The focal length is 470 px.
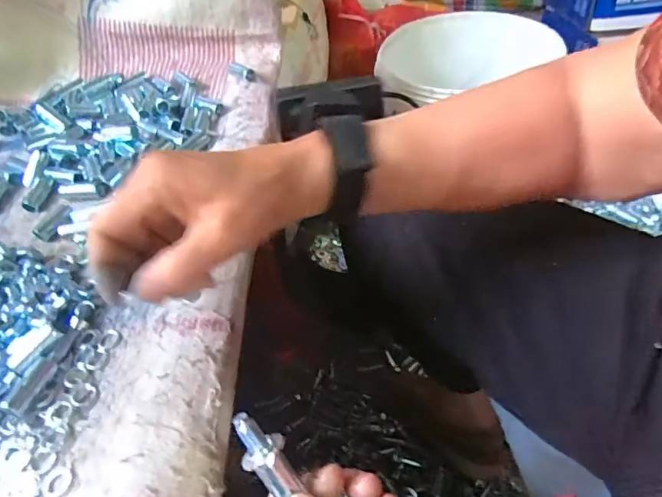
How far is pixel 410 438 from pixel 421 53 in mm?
688

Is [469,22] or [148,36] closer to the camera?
[148,36]

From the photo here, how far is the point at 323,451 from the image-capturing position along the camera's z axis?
0.69 metres

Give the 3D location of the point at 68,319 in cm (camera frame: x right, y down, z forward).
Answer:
(-17.3, 4.7, 30.8)

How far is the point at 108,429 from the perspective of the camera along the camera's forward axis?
0.26 m

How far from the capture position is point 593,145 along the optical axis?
0.888 ft

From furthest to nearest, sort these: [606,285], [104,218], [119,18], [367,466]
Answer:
[367,466], [119,18], [606,285], [104,218]

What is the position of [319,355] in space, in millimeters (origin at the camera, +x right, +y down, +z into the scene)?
(-21, 189, 830)

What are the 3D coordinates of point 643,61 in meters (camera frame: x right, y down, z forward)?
(0.158, -0.094, 0.237)

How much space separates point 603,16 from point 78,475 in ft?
3.74

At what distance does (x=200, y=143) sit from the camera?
1.381 ft

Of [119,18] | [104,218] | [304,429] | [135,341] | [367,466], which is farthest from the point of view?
[304,429]

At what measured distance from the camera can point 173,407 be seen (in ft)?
0.86

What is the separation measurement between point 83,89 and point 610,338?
544 millimetres

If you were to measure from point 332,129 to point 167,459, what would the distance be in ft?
0.64

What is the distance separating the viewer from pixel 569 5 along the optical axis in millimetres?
1034

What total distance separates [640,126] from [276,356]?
2.224 feet

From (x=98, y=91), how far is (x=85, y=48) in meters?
0.07

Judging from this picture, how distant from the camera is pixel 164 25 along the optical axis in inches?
20.21

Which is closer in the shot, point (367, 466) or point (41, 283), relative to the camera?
point (41, 283)

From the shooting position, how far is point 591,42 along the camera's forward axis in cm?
98.0

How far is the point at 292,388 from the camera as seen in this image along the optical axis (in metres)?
0.80
